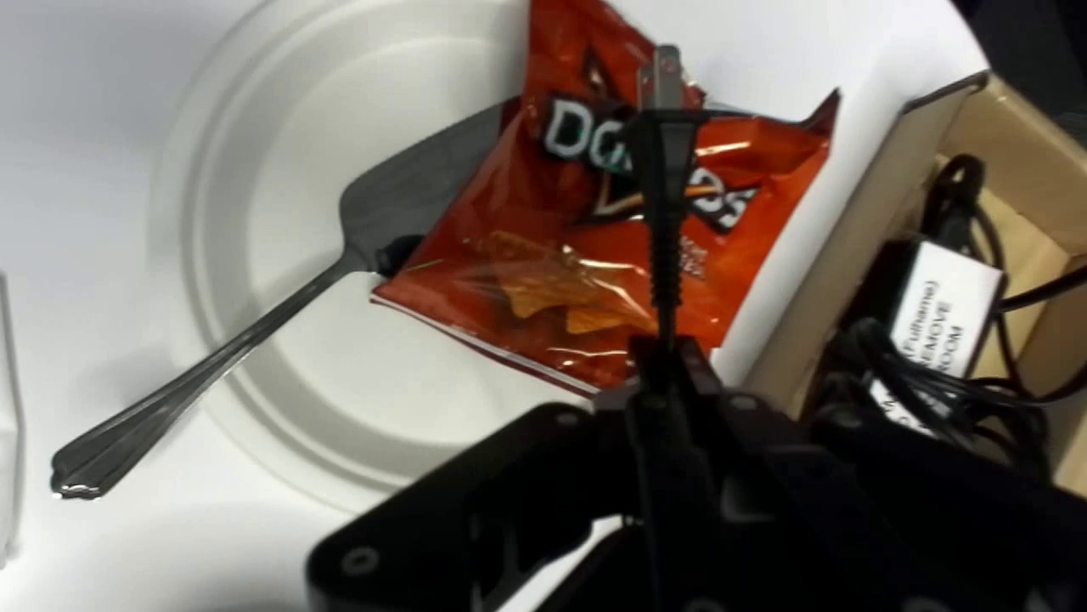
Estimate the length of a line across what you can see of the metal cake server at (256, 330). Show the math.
Physical size ≈ 21.0 cm
Opposite edges: (74, 498), (510, 99)
Apparent size = sqrt((510 - 74)^2 + (498 - 99)^2) = 591 px
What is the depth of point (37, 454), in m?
0.228
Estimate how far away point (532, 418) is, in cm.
12.0
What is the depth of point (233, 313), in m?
0.235
